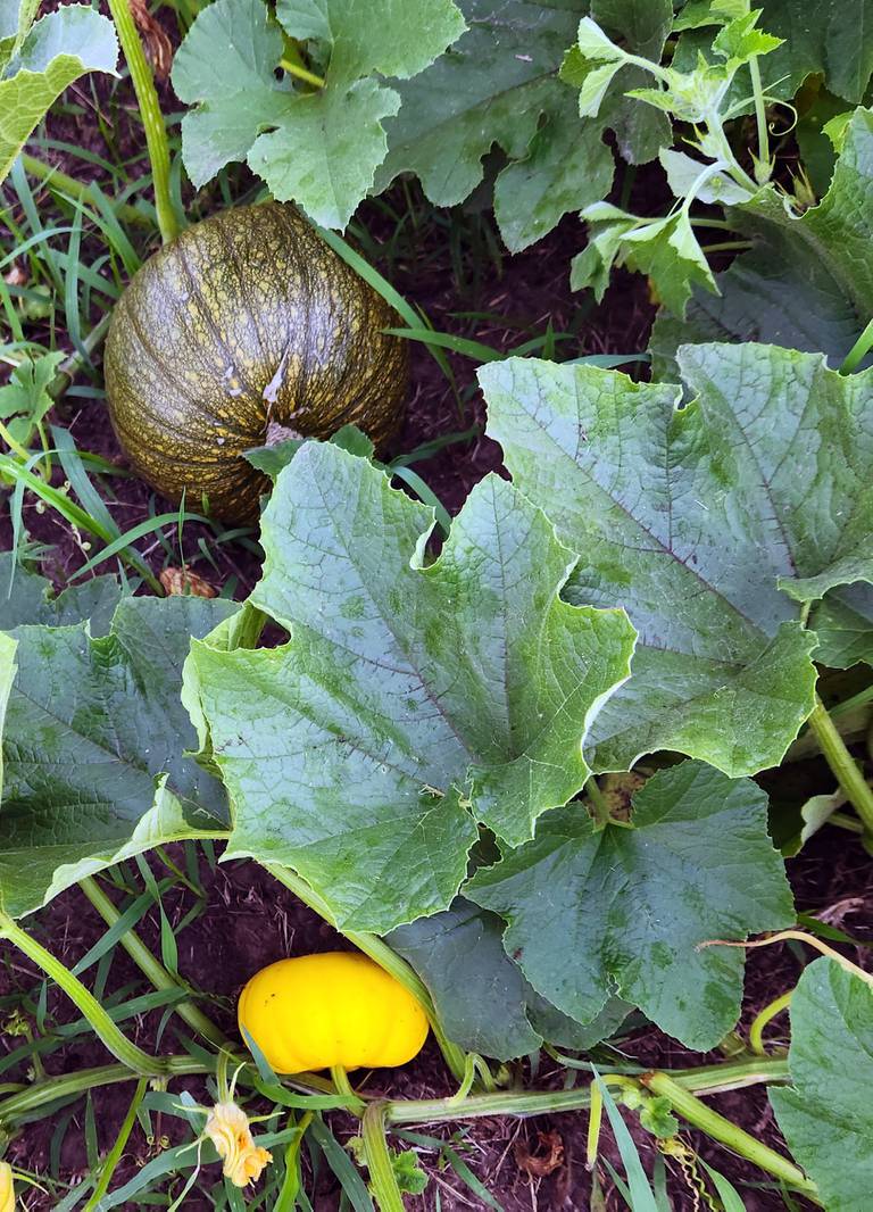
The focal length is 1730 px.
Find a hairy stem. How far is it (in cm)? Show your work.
Pixel: (728, 1132)
Edge pixels: (643, 1076), (816, 1194)
Apparent size = √((816 - 643)² + (1194 - 1076)²) = 209 px
True size ≈ 13.0 cm
Depth = focal length × true size / apparent size = 1730 × 13.0 / 209 = 107.6 cm
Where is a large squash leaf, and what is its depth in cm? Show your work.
Pixel: (401, 687)
Edge pixels: (332, 910), (489, 476)
Apparent size = √((489 - 332)² + (910 - 476)²) = 462 px
True size ≈ 26.9 cm
Depth = focal length × true size / apparent size = 1730 × 26.9 / 462 = 100.7 cm
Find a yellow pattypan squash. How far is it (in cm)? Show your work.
Pixel: (330, 1014)
Edge pixels: (240, 1005), (427, 1024)
Apparent size = √((427 - 240)² + (1024 - 1005)²) = 188 px
True size ≈ 12.2 cm
Depth = focal length × true size / apparent size = 1730 × 12.2 / 188 = 112.3 cm
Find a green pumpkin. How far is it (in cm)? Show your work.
Pixel: (246, 355)
Edge pixels: (122, 442), (359, 277)
Apparent size = √((359 - 122)² + (442 - 277)²) = 289 px
True size ≈ 21.4 cm
Depth = focal length × true size / apparent size = 1730 × 21.4 / 289 = 128.1 cm
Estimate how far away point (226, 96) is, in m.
1.20
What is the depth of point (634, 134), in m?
1.22
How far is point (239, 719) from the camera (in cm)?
100.0
